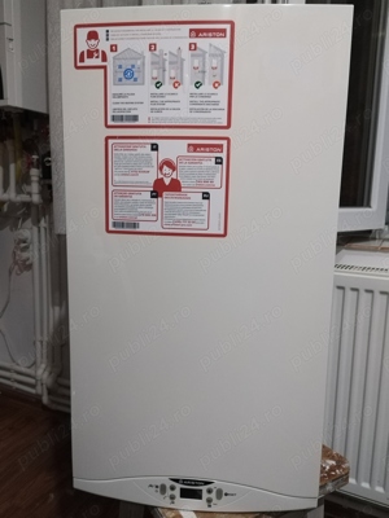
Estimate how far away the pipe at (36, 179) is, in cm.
183.0
